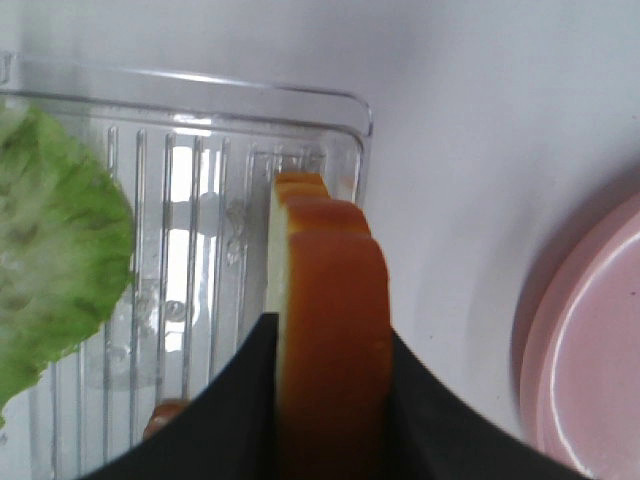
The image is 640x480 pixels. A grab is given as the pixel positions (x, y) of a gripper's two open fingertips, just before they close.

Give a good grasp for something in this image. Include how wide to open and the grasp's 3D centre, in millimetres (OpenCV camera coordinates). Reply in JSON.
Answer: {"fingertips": [[317, 158], [320, 70]], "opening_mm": 35, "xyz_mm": [0, -42, 200]}

